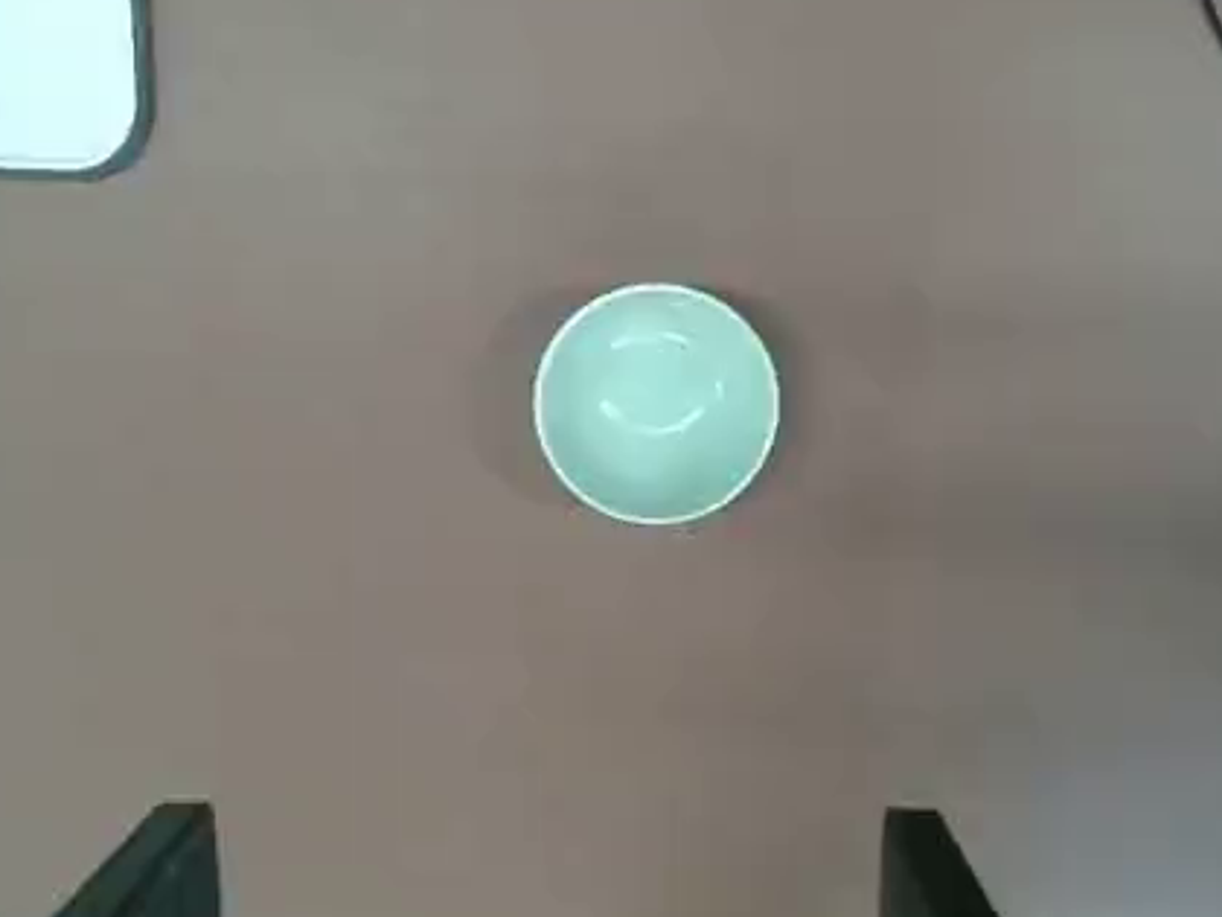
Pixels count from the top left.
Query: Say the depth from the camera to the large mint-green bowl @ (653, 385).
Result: about 58.9 centimetres
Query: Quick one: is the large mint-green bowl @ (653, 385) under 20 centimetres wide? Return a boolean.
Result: true
